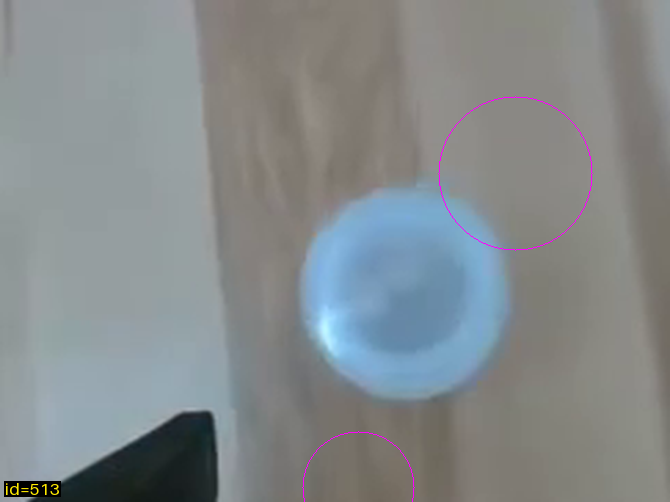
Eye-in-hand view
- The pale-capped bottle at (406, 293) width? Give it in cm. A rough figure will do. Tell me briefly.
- The pale-capped bottle at (406, 293) is approximately 3 cm in width.
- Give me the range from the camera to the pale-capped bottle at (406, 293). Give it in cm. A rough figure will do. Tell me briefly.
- From where the picture was taken, the pale-capped bottle at (406, 293) is about 13 cm away.
